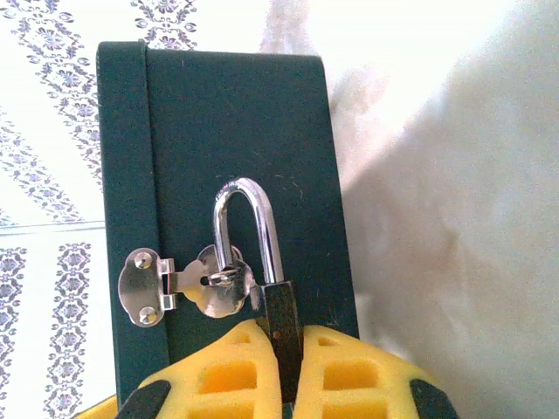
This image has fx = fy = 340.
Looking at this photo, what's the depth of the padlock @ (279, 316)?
8.1 centimeters
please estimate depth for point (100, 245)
82.5 centimeters
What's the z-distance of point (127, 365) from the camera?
10.2 centimeters
